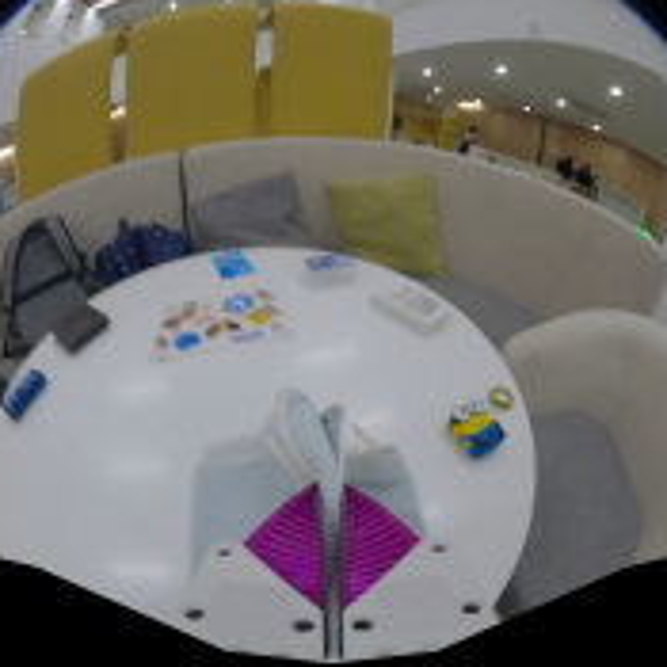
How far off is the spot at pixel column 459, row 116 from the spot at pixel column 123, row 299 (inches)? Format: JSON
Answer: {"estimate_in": 365.1}
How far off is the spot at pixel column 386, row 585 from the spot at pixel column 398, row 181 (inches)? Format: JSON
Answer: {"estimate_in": 50.1}
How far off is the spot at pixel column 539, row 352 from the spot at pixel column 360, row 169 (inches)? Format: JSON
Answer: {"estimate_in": 38.3}
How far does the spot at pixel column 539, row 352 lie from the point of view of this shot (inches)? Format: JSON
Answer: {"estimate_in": 22.9}
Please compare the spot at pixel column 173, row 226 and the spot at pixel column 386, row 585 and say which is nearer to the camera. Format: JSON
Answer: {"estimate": "spot at pixel column 386, row 585"}
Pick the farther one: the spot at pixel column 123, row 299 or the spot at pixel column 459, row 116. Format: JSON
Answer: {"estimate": "spot at pixel column 459, row 116"}
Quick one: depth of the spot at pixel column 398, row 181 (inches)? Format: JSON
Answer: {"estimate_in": 45.1}
